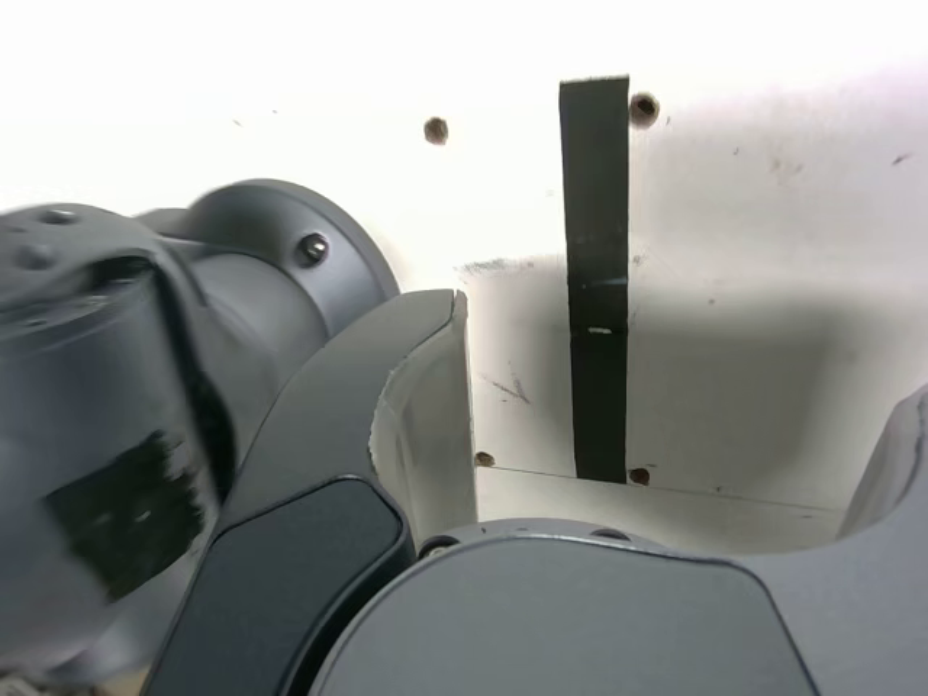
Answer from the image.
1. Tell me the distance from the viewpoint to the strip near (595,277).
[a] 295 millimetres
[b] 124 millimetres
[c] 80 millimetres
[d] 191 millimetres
[d]
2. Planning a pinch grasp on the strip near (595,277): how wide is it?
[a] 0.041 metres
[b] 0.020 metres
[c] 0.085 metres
[b]
